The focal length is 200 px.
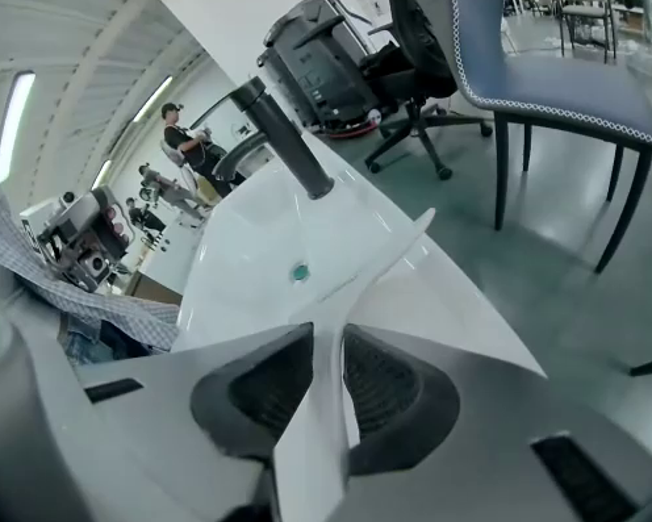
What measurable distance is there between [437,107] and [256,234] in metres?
1.267

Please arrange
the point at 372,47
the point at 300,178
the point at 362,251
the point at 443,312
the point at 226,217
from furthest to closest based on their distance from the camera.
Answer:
the point at 372,47 > the point at 226,217 > the point at 300,178 > the point at 362,251 > the point at 443,312

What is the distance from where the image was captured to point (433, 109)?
0.888m

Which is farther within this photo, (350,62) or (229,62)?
(229,62)

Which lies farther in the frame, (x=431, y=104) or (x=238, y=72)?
(x=238, y=72)

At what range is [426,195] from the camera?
0.730 metres

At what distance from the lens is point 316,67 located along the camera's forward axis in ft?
3.169

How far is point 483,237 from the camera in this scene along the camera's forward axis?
21.04 inches

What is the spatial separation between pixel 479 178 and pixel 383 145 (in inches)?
19.58

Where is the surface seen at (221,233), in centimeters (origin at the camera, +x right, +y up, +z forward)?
(-28.1, 6.8, 49.4)

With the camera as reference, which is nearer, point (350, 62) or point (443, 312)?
point (443, 312)

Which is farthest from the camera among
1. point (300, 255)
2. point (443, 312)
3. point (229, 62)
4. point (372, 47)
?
point (229, 62)

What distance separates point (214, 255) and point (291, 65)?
1.600m

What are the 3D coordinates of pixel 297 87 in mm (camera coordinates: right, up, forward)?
(-258, 1487, 1313)

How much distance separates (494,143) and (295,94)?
1.635m

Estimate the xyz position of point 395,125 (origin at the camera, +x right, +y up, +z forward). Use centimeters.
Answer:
(42.8, 81.9, 99.8)

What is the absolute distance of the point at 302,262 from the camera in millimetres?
424

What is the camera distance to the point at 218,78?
2.683m

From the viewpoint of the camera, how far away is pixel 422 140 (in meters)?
0.729

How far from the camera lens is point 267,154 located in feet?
3.505

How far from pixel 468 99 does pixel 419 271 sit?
40.6cm

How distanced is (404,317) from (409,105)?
3.280ft

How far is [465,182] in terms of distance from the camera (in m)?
0.652
